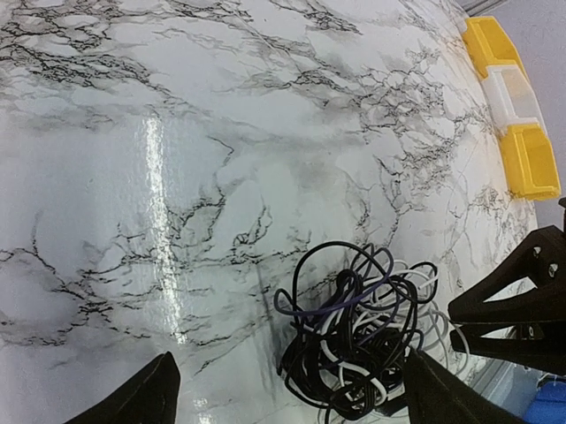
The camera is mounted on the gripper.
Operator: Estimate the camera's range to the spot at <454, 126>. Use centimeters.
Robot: 31.2
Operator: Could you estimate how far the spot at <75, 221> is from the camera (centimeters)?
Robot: 10.8
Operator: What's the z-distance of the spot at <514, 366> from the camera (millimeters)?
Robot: 358
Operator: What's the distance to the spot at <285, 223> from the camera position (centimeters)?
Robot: 16.5
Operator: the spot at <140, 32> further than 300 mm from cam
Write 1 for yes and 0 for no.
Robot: 0
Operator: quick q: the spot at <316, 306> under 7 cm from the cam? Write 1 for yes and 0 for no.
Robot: 0
